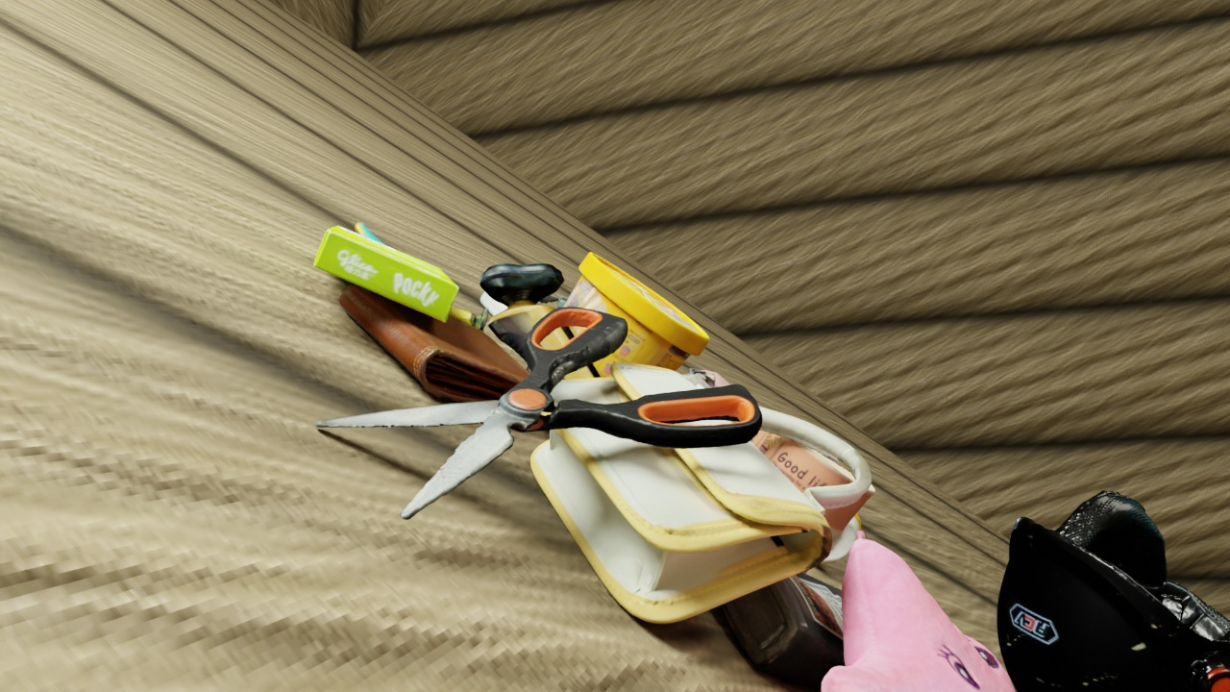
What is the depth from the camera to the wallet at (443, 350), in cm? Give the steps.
Edge pixels: (351, 285), (494, 400)
True span across the line of sight ≈ 12.2 cm
Span in pixels = √((494 − 351)² + (400 − 285)²) = 184 px
Focal length ≈ 880 px
Depth = focal length × true span / span in pixels = 880 × 12.2 / 184 = 58.3 cm
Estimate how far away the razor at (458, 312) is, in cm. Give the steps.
Edge pixels: (354, 229), (487, 322)
True span across the line of sight ≈ 13.0 cm
Span in pixels = √((487 − 354)² + (322 − 229)²) = 162 px
Depth = focal length × true span / span in pixels = 880 × 13.0 / 162 = 70.6 cm
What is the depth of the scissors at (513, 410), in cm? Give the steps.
Edge pixels: (320, 425), (760, 410)
True span across the line of sight ≈ 22.9 cm
Span in pixels = √((760 − 320)² + (425 − 410)²) = 440 px
Depth = focal length × true span / span in pixels = 880 × 22.9 / 440 = 45.8 cm
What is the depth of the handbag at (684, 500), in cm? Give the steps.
Edge pixels: (532, 470), (871, 472)
True span across the line of sight ≈ 19.5 cm
Span in pixels = √((871 − 532)² + (472 − 470)²) = 339 px
Depth = focal length × true span / span in pixels = 880 × 19.5 / 339 = 50.6 cm
